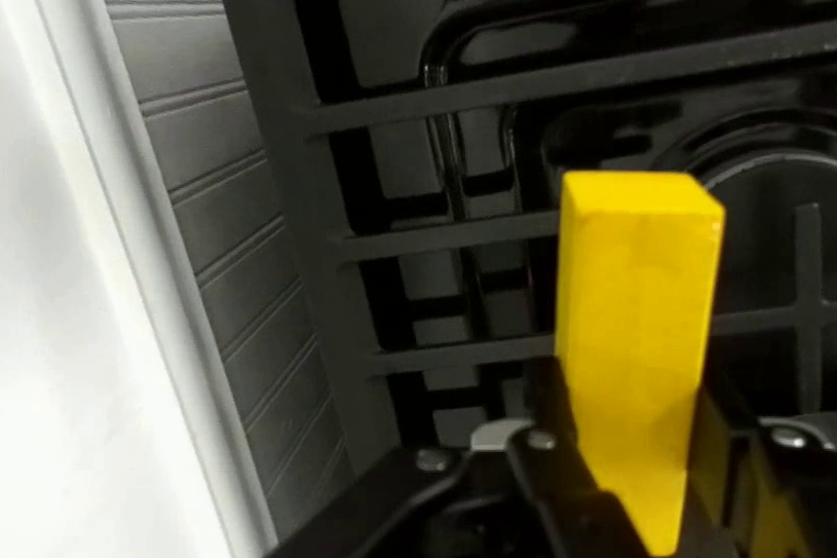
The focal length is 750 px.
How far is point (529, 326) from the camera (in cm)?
34.3
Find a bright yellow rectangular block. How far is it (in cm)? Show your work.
Position in the image: (639, 217)
Endpoints: (559, 358), (701, 366)
Size in pixels = √((701 − 559)² + (366 − 358)²) = 142 px
True size ≈ 2.9 cm
Distance = focal length × true size / size in pixels = 750 × 2.9 / 142 = 15.3 cm
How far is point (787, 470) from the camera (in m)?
0.116
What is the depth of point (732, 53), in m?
0.249
